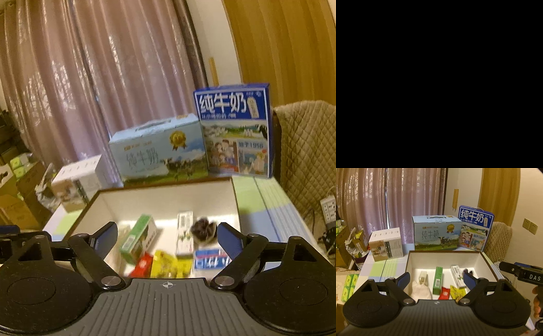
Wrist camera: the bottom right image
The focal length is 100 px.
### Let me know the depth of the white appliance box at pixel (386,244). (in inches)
The depth is 17.8 in.

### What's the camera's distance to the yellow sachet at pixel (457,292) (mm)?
Close to 379 mm.

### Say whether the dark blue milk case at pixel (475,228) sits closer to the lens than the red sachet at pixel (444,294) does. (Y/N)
N

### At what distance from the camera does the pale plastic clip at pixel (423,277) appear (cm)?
That's 36.4 cm.

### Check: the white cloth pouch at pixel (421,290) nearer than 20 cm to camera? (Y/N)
N

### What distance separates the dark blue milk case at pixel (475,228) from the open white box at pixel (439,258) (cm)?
~32.0 cm

